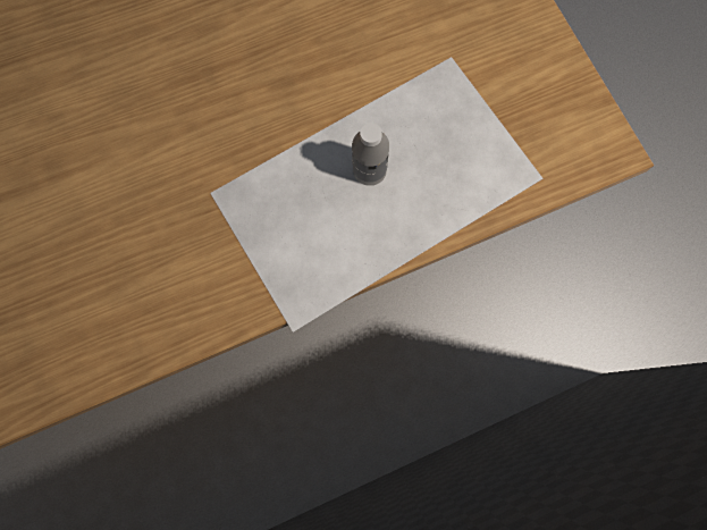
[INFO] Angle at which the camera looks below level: 76°
